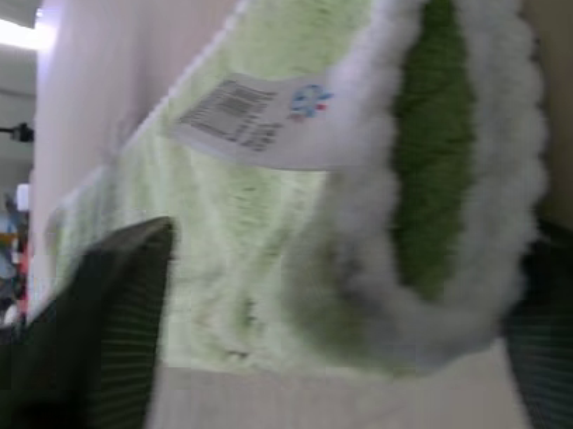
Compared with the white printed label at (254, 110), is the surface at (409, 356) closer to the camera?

Yes.

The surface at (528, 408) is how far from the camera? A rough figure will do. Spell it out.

Eight centimetres.

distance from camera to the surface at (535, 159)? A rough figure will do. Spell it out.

Eight centimetres.

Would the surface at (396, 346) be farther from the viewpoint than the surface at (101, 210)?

No.

